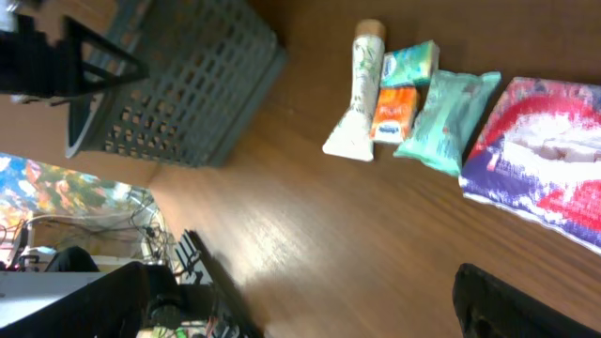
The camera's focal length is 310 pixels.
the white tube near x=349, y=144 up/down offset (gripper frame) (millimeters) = 82 down
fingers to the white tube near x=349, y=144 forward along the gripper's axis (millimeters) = 347
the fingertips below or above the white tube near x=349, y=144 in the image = below
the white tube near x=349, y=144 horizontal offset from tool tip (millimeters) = 73 right
